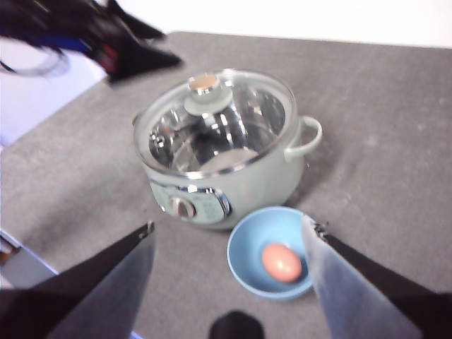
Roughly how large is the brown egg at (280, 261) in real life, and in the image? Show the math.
Actual span ≈ 5.3 cm
Edge pixels: (263, 250), (299, 275)
Span in the image = √((299 − 263)² + (275 − 250)²) = 44 px
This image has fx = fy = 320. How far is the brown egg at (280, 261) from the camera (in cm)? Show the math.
Depth = focal length × actual span ÷ span in the image = 320 × 5.3 ÷ 44 = 38.5 cm
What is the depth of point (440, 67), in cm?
64.2
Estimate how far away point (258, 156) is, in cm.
38.1
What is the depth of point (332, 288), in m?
0.105
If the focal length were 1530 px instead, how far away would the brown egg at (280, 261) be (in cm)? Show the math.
Depth = focal length × actual span ÷ span in the image = 1530 × 5.3 ÷ 44 = 184.3 cm
